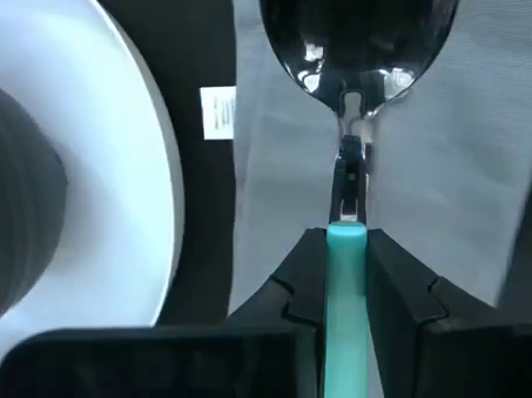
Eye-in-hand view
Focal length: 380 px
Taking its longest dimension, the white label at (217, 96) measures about 25 mm.
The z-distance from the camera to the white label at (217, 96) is 185 mm.
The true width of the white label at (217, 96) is 16 mm.
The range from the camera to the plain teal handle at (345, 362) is 96 mm.
